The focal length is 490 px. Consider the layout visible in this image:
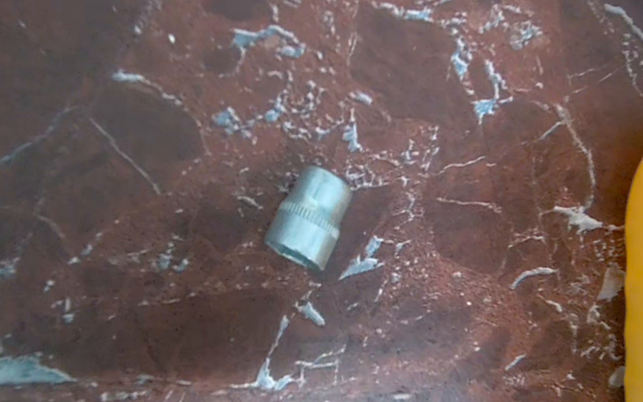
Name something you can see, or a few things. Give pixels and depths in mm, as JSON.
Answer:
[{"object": "stubby knurled silver socket", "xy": [309, 219], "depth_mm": 130}]

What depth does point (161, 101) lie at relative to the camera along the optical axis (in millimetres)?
137

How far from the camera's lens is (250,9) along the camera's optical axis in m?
0.145

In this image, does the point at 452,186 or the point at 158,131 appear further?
the point at 452,186

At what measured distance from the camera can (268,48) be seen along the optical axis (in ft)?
0.477

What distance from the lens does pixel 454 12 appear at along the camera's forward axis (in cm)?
16.1

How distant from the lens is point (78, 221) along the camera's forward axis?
131 millimetres

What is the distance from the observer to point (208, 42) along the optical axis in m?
0.141

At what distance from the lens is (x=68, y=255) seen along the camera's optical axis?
0.130m

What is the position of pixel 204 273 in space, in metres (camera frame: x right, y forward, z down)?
(-0.033, 0.138, 0.019)

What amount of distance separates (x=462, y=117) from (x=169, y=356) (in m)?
0.112

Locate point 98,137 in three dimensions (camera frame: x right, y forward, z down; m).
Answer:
(-0.059, 0.133, -0.015)

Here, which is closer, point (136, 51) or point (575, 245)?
point (136, 51)

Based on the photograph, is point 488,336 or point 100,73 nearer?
point 100,73

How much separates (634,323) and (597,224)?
3.3 centimetres

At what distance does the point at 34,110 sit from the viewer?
0.130 metres

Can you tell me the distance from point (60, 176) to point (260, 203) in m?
0.053

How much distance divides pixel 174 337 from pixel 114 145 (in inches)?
2.02
